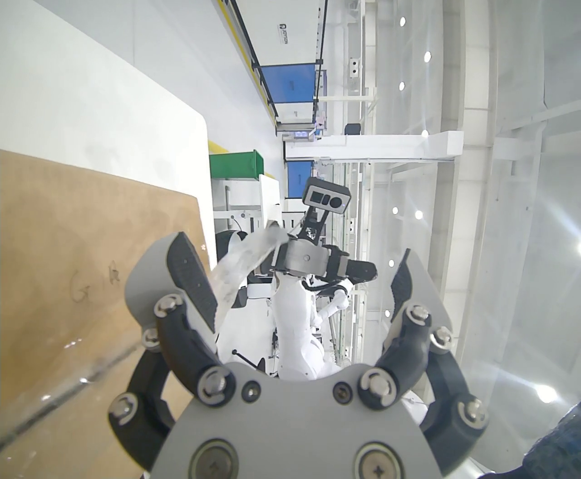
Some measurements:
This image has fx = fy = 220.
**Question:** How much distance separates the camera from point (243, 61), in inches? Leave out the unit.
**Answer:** 112.3

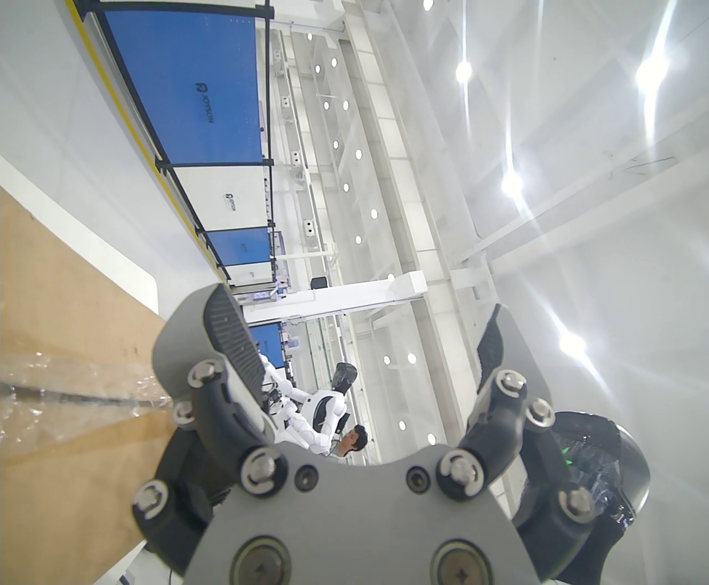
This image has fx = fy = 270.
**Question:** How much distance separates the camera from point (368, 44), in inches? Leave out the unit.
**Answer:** 223.9

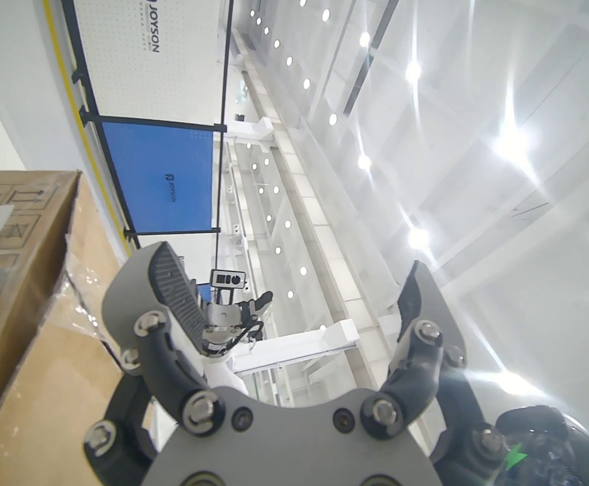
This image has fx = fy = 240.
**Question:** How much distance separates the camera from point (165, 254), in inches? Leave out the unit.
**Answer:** 3.9

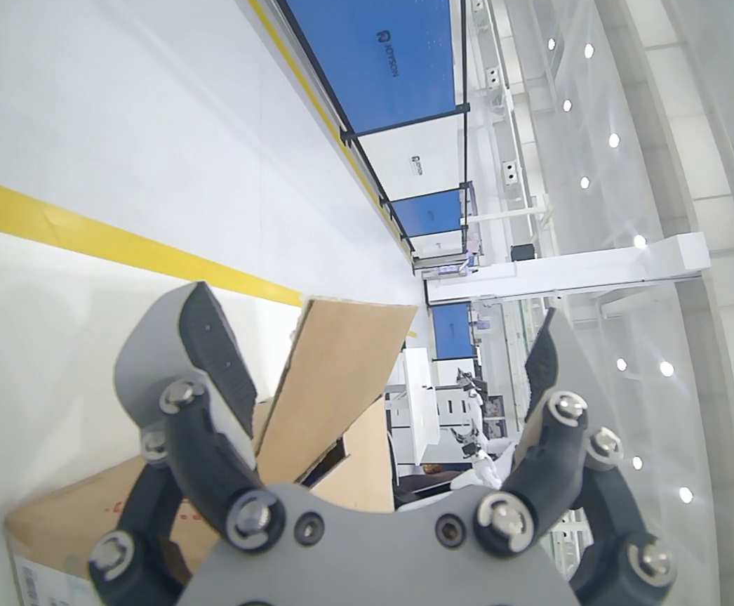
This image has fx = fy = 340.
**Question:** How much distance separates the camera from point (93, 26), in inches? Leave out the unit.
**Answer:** 34.9

